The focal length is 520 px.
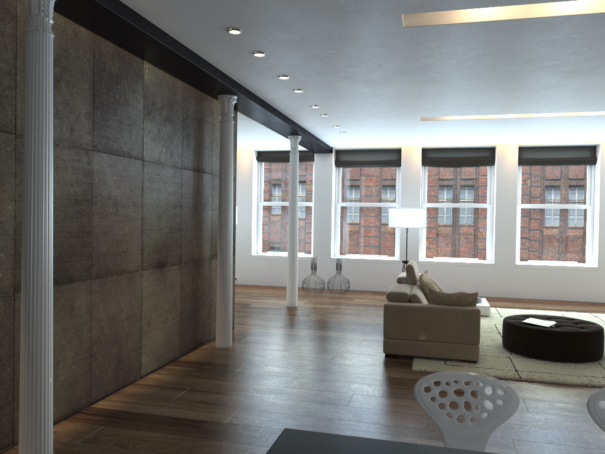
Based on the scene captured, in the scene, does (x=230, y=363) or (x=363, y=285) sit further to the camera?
(x=363, y=285)

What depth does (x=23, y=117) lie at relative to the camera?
3391 millimetres

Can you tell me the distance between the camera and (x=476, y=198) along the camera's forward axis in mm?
10751

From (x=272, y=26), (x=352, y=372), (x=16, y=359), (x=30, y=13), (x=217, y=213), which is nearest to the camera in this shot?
(x=30, y=13)

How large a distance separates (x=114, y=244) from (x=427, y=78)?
354cm

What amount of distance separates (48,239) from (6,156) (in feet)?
1.94

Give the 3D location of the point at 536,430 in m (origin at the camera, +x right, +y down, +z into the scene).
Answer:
(1.69, 1.47, 3.79)

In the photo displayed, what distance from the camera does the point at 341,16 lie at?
387 cm

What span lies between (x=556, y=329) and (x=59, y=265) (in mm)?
4913

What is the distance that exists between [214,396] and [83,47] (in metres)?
2.95

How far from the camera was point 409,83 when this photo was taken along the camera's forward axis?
572 cm

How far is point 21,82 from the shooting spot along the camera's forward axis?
11.1 feet

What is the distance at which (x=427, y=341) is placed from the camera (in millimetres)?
5586

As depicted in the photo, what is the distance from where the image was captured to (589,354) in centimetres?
554

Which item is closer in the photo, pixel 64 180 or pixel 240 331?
pixel 64 180

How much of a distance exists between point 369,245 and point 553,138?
13.4 ft

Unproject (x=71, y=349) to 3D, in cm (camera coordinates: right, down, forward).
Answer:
(-171, 91, 388)

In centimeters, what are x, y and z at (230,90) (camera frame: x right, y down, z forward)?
(-80, -150, 577)

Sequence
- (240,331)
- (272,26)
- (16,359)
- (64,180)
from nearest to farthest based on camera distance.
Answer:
1. (16,359)
2. (64,180)
3. (272,26)
4. (240,331)

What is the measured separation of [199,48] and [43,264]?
2.44 m

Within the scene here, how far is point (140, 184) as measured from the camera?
4.74m

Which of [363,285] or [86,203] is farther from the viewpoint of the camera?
[363,285]

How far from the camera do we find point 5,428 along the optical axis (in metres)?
3.30
